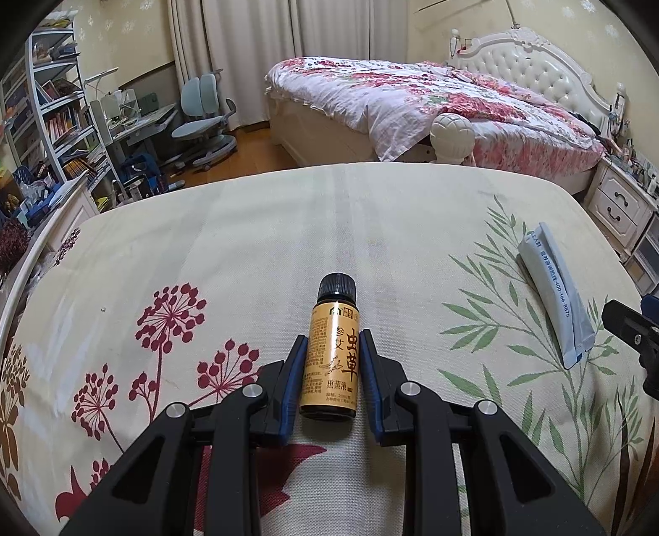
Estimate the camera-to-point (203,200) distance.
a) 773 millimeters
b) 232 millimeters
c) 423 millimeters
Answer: b) 232 millimeters
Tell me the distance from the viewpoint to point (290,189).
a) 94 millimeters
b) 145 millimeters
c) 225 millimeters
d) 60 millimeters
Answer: c) 225 millimeters
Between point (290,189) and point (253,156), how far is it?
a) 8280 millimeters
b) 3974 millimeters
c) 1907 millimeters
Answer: c) 1907 millimeters
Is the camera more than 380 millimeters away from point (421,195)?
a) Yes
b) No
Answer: b) No
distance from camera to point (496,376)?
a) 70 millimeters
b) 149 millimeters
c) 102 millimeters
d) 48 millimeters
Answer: c) 102 millimeters
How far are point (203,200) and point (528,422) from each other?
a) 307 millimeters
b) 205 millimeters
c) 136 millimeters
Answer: a) 307 millimeters
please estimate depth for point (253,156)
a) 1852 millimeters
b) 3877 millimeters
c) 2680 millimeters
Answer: a) 1852 millimeters
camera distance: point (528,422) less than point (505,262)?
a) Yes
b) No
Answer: a) Yes
